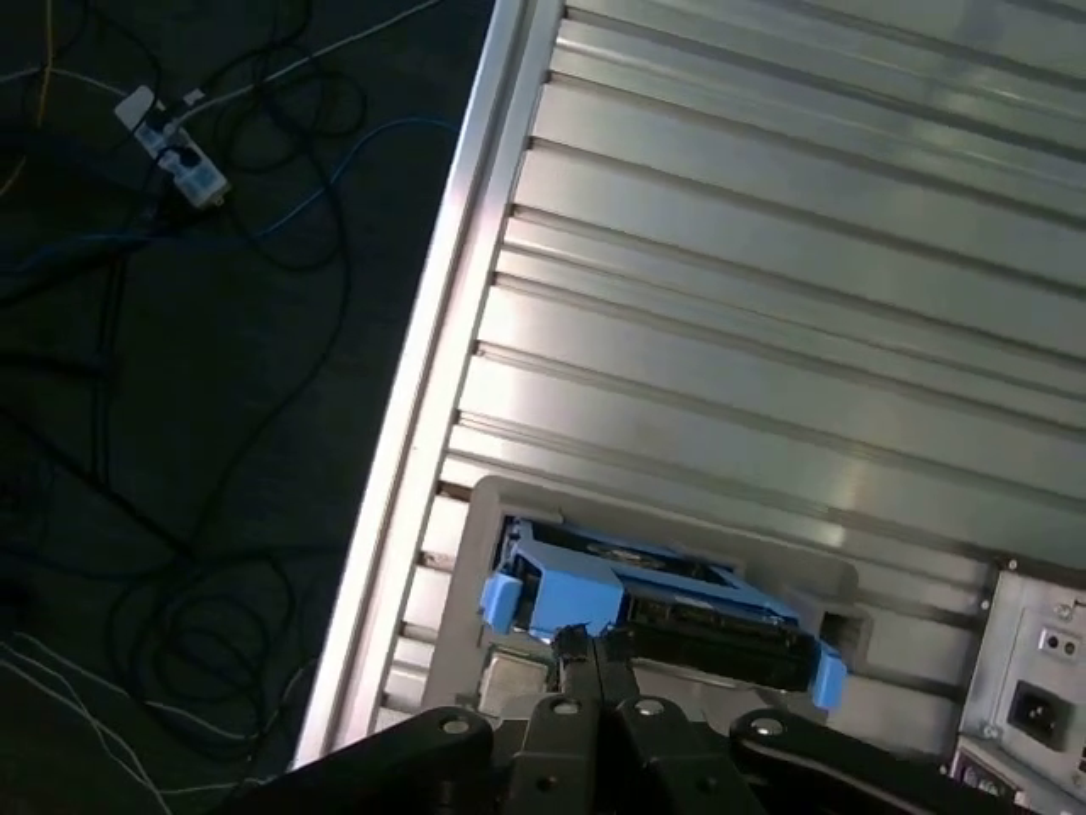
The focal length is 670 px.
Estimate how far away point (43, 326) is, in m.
1.15
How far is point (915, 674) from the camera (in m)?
0.37
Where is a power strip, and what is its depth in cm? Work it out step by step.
Position in the image: (197, 179)
Edge pixels: (129, 97), (217, 202)
Span in pixels = √((217 − 129)² + (202 − 97)²) = 137 px
Physical span ≈ 23.7 cm
Depth = focal length × physical span ÷ span in pixels = 670 × 23.7 ÷ 137 = 115.9 cm
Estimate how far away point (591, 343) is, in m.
0.37
